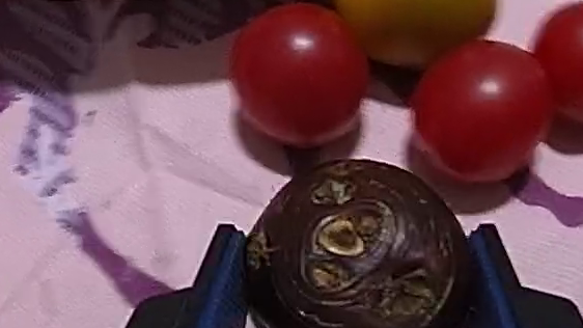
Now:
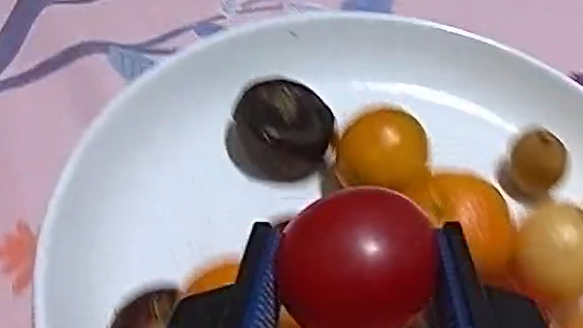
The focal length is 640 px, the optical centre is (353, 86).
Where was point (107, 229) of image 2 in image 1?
out of view
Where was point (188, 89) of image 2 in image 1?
out of view
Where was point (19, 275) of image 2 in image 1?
out of view
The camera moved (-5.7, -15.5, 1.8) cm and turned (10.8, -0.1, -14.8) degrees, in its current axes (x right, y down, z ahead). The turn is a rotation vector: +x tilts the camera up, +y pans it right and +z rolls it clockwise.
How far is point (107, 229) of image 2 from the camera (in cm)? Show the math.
In image 1: out of view, so can't triangulate
Estimated depth ≈ 20.8 cm
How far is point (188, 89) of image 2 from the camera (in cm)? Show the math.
In image 1: out of view, so can't triangulate
Estimated depth ≈ 25.4 cm
